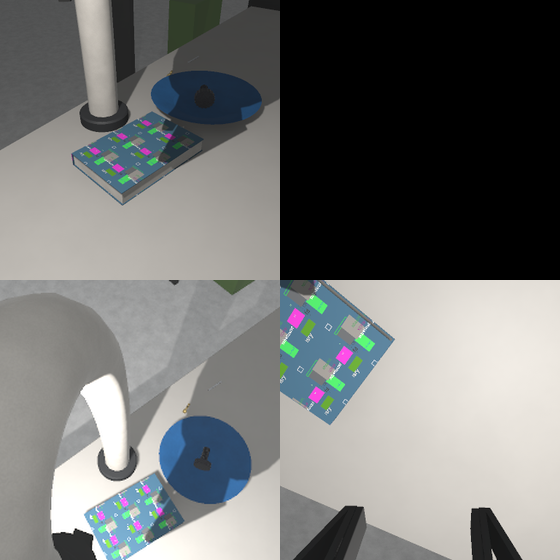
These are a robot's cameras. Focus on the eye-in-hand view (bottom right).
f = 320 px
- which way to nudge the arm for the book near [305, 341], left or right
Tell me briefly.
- The book near [305, 341]? left.
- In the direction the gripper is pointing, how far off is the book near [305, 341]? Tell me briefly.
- Roughly 0.254 metres ahead of the tips.
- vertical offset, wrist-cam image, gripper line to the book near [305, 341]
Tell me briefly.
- 0.009 metres up.
